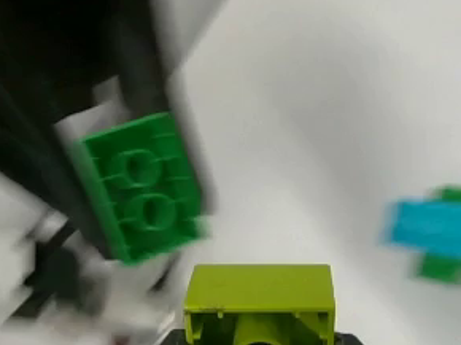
Input: If a radar at the camera scanned the scene, which of the green brick at pixel column 134, row 167 or the yellow-green lego at pixel column 258, row 318 would give the longer echo delay?
Output: The green brick.
Input: If the yellow-green lego at pixel column 258, row 318 rolls and bumps the green brick at pixel column 134, row 167, does the green brick at pixel column 134, row 167 get pushed left or right as the camera sees it?
Output: Left.
Input: If someone pokes the left side of the green brick at pixel column 134, row 167 from the camera's perspective, does it slide closer or farther with respect to the yellow-green lego at pixel column 258, row 318?
Output: Closer.
Input: Ranking the objects by how close they appear to the image's bottom edge, closest first, does the yellow-green lego at pixel column 258, row 318 rank above the green brick at pixel column 134, row 167?
Output: Yes.
